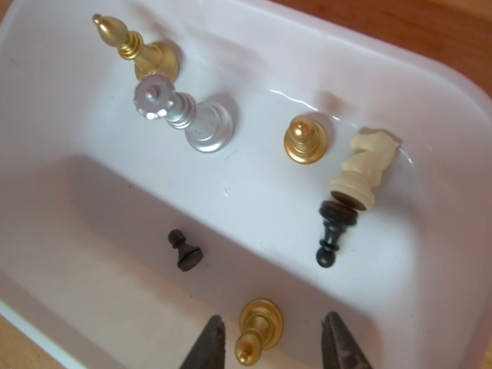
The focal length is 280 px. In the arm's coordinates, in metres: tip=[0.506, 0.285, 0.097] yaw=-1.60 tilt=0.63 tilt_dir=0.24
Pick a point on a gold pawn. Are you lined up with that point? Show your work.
Gold pawn: at (305, 141)
Spot straight below the gripper: (301, 280)
Offset right in the picture ≈ 0.007 m
Offset up in the picture ≈ 0.070 m
Picture right, in the arm's axes = (cos(yaw), sin(yaw)) = (cos(-1.60), sin(-1.60)) = (-0.029, -1.000)
Picture up, in the arm's axes = (-sin(yaw), cos(yaw)) = (1.000, -0.029)
Move = offset right × picture right + offset up × picture up = 0.007 × (-0.029, -1.000) + 0.070 × (1.000, -0.029) = (0.070, -0.009) m
New position = tip + move = (0.506, 0.285) + (0.070, -0.009) = (0.576, 0.276) m
Distance to move = √(0.070² + (-0.009)²) = 0.071 m
Lined up (within 0.02 m)? 0.071 ≥ 0.02, so no
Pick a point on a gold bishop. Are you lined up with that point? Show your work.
Gold bishop: at (138, 49)
Spot straight below the gripper: (301, 280)
Offset right in the picture ≈ -0.091 m
Offset up in the picture ≈ 0.124 m
Picture right, in the arm's axes = (cos(yaw), sin(yaw)) = (cos(-1.60), sin(-1.60)) = (-0.029, -1.000)
Picture up, in the arm's axes = (-sin(yaw), cos(yaw)) = (1.000, -0.029)
Move = offset right × picture right + offset up × picture up = -0.091 × (-0.029, -1.000) + 0.124 × (1.000, -0.029) = (0.127, 0.087) m
New position = tip + move = (0.506, 0.285) + (0.127, 0.087) = (0.633, 0.372) m
Distance to move = √(0.127² + 0.087²) = 0.154 m
Lined up (within 0.02 m)? 0.154 ≥ 0.02, so no
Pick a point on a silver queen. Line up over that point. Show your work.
Silver queen: at (182, 114)
Spot straight below the gripper: (301, 280)
Offset right in the picture ≈ -0.051 m
Offset up in the picture ≈ 0.080 m
Picture right, in the arm's axes = (cos(yaw), sin(yaw)) = (cos(-1.60), sin(-1.60)) = (-0.029, -1.000)
Picture up, in the arm's axes = (-sin(yaw), cos(yaw)) = (1.000, -0.029)
Move = offset right × picture right + offset up × picture up = -0.051 × (-0.029, -1.000) + 0.080 × (1.000, -0.029) = (0.081, 0.049) m
New position = tip + move = (0.506, 0.285) + (0.081, 0.049) = (0.587, 0.334) m
Distance to move = √(0.081² + 0.049²) = 0.095 m
Lined up to begin with (within 0.02 m)? 0.095 ≥ 0.02, so no
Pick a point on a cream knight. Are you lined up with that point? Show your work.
Cream knight: at (366, 163)
Spot straight below the gripper: (301, 280)
Offset right in the picture ≈ 0.037 m
Offset up in the picture ≈ 0.061 m
Picture right, in the arm's axes = (cos(yaw), sin(yaw)) = (cos(-1.60), sin(-1.60)) = (-0.029, -1.000)
Picture up, in the arm's axes = (-sin(yaw), cos(yaw)) = (1.000, -0.029)
Move = offset right × picture right + offset up × picture up = 0.037 × (-0.029, -1.000) + 0.061 × (1.000, -0.029) = (0.060, -0.039) m
New position = tip + move = (0.506, 0.285) + (0.060, -0.039) = (0.566, 0.246) m
Distance to move = √(0.060² + (-0.039)²) = 0.072 m
Lined up (within 0.02 m)? 0.072 ≥ 0.02, so no
